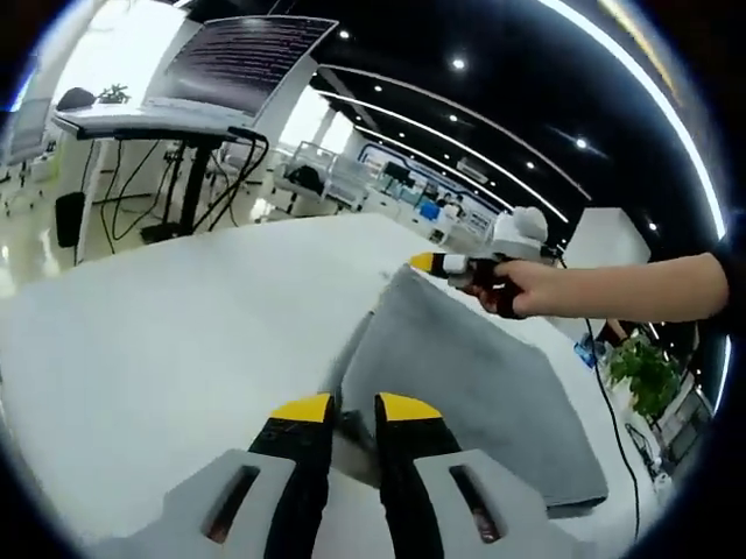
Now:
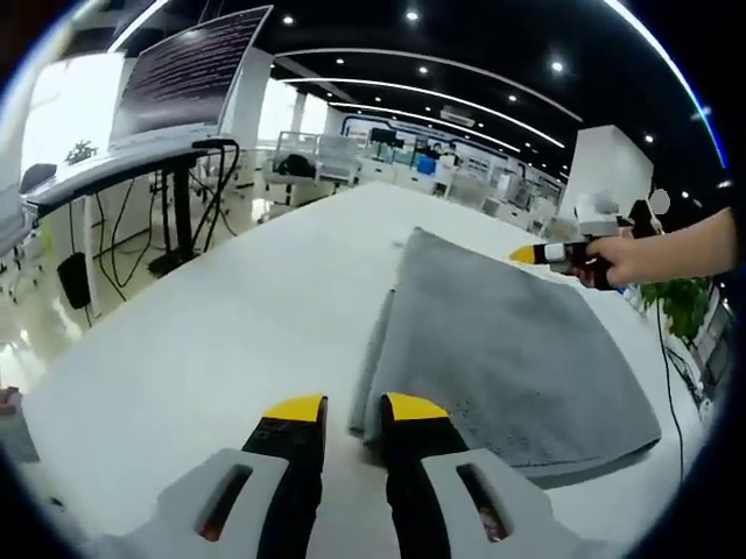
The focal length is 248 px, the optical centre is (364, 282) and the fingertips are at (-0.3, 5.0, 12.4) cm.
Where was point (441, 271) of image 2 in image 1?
[419, 305]
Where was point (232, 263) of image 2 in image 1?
[230, 250]
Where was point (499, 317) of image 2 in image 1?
[464, 356]
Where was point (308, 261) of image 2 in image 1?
[300, 267]
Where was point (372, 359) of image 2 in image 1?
[336, 376]
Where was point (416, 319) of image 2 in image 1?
[387, 344]
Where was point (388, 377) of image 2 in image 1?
[353, 395]
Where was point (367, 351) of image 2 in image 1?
[333, 368]
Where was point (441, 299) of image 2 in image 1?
[413, 330]
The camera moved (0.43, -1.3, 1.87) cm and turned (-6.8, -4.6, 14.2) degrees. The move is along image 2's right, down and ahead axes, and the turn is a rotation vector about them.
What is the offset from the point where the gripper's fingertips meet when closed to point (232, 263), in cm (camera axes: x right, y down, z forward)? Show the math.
Same point in image 1: (230, 250)
Lens distortion: too large to triangulate
Estimated depth ~ 22.9 cm
Right of the camera ~ -13.6 cm
Down from the camera ~ -1.9 cm
From the fingertips = (right, down, depth) - fingertips = (-13.6, -1.9, 22.9) - (-0.3, 5.0, 12.4) = (-13.3, -6.9, 10.5) cm
Would closing now pinch that exact spot? no
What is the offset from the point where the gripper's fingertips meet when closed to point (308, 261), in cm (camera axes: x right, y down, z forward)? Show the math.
Same point in image 1: (300, 267)
Lens distortion: too large to triangulate
Estimated depth ~ 26.5 cm
Right of the camera = (x - centre x) * depth / focal length = (308 - 364) * 26.5 / 248 = -6.0 cm
Down from the camera = (y - centre y) * depth / focal length = (261 - 282) * 26.5 / 248 = -2.2 cm
From the fingertips = (right, down, depth) - fingertips = (-6.0, -2.2, 26.5) - (-0.3, 5.0, 12.4) = (-5.7, -7.2, 14.1) cm
Would closing now pinch that exact spot? no
